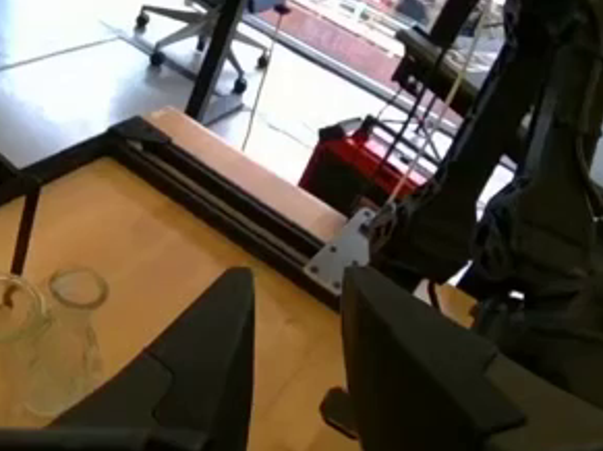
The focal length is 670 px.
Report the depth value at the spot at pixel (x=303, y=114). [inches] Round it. Roughly 121in.
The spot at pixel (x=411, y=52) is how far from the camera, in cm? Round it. I'd say 118cm.
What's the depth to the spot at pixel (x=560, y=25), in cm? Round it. Roughly 54cm.
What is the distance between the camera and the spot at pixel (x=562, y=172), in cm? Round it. Estimated at 50cm.
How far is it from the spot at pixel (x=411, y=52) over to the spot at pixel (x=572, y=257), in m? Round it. Best guess: 0.76m.
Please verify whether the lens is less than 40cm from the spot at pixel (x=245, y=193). no
